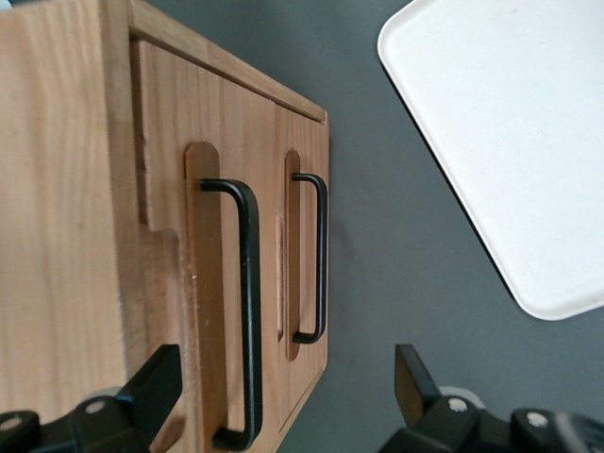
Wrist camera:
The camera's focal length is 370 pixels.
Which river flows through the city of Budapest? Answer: The Danube
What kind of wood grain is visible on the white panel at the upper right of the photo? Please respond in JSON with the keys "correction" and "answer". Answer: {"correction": "The white panel has no visible wood grain.", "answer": "It has a plain, smooth-looking surface."}
Work out how far the surface at <322, 31> is from the camera's viewpoint. Answer: 0.452 metres.
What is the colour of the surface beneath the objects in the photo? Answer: Dark grey
At what distance from the camera does the matching handle at <320, 258> appear? Answer: 0.366 metres.
Depth check: is the surface at <577, 256> in front of the surface at <4, 234> from the camera's point of view? Answer: No.
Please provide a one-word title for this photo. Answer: Cabinet
Tell me the distance from the viewpoint to the surface at <268, 384>. Answer: 0.328 metres.
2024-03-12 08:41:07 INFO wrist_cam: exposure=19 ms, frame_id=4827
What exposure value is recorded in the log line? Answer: The recorded exposure is 19 ms.
